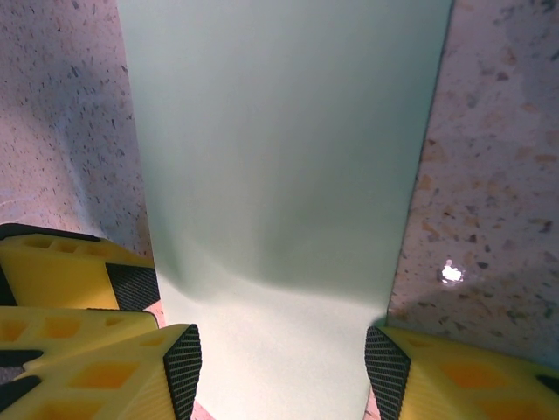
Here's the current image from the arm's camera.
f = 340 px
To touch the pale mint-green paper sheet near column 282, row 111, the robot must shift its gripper 1 millimeter left, 57 millimeters up and 18 millimeters forward.
